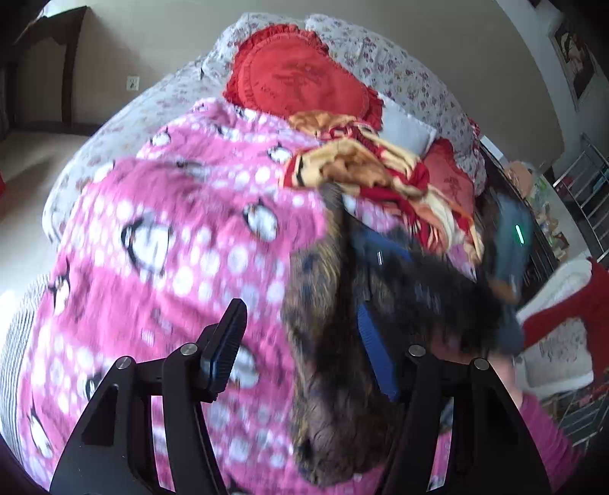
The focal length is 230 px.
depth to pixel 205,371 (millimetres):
67
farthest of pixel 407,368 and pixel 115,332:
pixel 115,332
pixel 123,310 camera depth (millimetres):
146
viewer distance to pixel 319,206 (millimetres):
268
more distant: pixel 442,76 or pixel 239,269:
pixel 442,76
